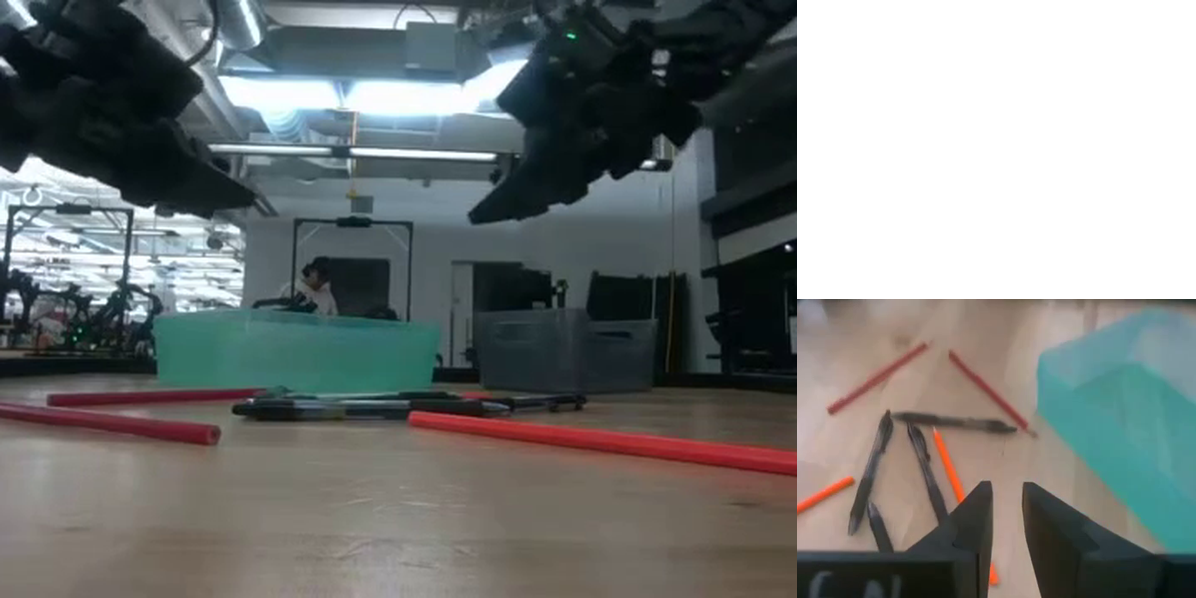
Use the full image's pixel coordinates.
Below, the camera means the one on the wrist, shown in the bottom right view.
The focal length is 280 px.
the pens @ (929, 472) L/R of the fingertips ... left
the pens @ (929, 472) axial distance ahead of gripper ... 16 cm
